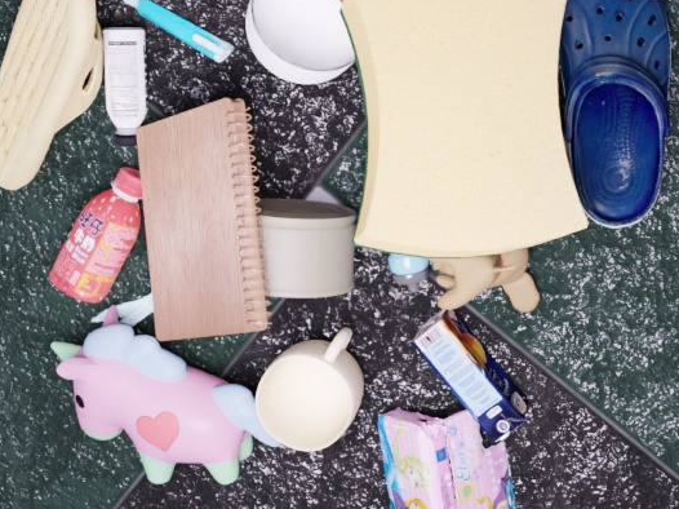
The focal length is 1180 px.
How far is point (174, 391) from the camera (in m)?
1.124
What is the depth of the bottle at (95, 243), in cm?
119.2
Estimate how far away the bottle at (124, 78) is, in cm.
117.2
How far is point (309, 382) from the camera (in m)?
1.121
